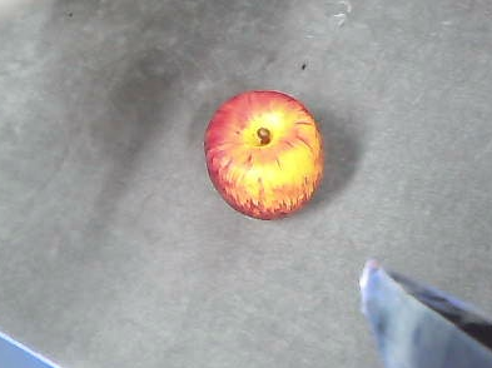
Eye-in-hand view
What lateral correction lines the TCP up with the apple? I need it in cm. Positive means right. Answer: 5.0
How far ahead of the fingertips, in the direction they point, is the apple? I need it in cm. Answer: 18.7
